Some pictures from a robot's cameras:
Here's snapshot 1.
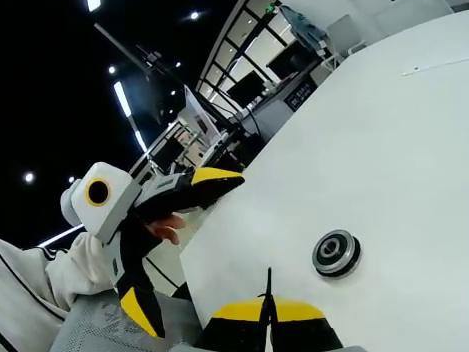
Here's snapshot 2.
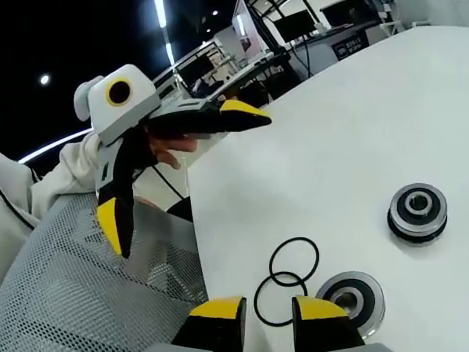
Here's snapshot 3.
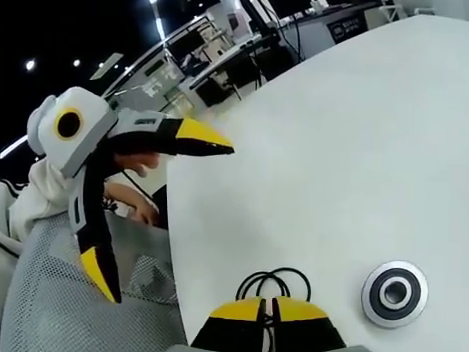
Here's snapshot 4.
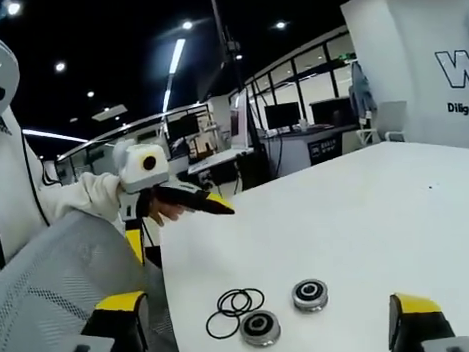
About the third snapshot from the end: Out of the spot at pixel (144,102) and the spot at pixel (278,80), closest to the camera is the spot at pixel (144,102).
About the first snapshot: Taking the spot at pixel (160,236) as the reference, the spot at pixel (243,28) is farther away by 3.093 m.
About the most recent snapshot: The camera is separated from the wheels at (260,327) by 0.168 m.
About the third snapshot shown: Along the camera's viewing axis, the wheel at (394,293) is 0.076 m out.
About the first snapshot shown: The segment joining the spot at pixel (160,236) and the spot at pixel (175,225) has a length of 0.038 m.
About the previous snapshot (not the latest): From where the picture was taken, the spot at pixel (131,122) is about 0.179 m away.
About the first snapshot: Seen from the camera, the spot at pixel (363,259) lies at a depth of 0.138 m.
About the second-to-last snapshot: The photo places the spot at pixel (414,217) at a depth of 0.109 m.
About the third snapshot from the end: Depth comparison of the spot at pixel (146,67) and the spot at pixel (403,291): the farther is the spot at pixel (146,67).
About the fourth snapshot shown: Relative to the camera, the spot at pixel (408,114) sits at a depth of 1.622 m.
